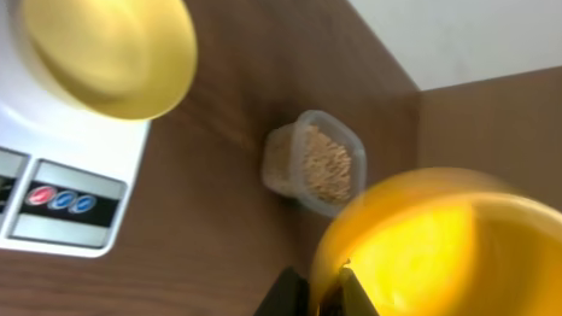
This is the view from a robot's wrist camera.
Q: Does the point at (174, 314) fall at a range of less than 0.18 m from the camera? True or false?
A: False.
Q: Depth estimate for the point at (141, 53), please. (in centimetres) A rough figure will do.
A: 33 cm.
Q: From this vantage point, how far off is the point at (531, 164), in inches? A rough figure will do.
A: 31 in.
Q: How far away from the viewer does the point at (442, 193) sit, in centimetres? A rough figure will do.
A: 9 cm.
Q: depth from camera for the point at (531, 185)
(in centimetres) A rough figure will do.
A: 79 cm.
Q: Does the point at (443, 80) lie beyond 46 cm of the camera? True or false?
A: True.
